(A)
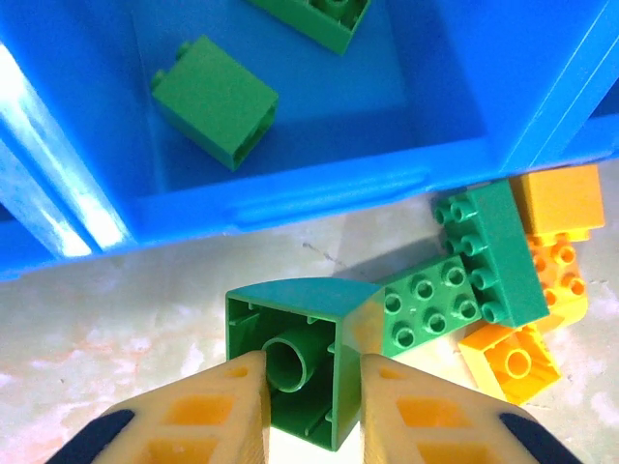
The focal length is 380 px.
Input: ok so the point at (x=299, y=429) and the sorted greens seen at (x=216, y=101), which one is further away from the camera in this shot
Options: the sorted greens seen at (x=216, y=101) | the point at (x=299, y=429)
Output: the sorted greens seen at (x=216, y=101)
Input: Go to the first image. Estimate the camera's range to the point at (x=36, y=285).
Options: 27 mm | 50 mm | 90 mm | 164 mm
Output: 164 mm
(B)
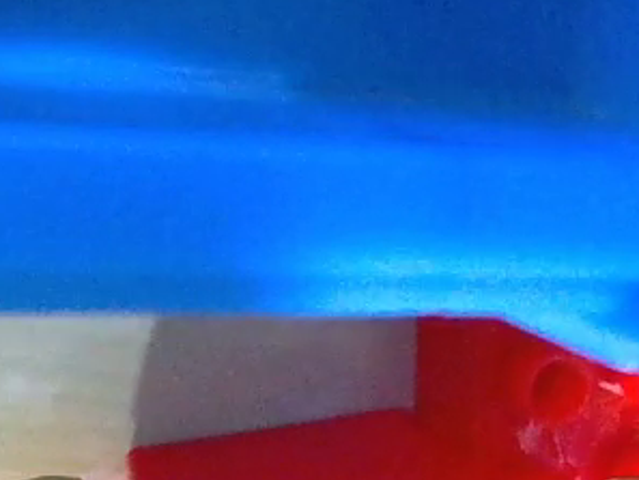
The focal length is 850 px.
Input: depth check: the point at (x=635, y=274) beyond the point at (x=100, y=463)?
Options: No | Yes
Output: No
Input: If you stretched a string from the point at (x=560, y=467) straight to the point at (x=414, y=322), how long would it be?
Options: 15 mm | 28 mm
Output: 28 mm
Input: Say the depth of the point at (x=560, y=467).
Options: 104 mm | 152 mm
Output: 104 mm
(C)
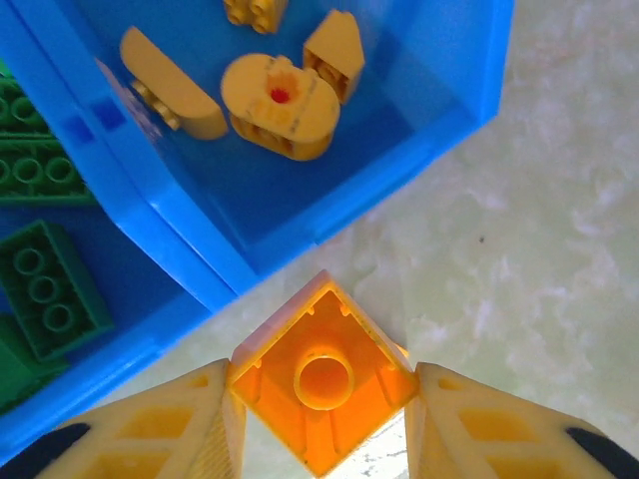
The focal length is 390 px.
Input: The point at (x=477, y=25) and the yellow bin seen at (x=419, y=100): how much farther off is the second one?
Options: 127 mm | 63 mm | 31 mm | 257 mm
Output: 63 mm
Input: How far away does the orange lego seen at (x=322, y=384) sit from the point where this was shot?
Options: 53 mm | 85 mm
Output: 85 mm
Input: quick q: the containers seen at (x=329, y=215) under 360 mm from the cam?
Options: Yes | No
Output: Yes
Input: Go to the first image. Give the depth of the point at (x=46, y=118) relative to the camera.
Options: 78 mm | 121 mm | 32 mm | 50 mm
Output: 78 mm
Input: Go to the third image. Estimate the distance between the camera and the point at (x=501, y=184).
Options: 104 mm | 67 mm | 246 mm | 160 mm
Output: 246 mm
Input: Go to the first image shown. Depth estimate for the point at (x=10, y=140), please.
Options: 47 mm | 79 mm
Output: 79 mm
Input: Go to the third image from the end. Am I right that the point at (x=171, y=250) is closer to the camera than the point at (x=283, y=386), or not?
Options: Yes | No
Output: No
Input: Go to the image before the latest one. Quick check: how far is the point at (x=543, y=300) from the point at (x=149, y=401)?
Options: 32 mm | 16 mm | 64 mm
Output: 64 mm
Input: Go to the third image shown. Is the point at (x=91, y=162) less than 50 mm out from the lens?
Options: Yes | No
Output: No
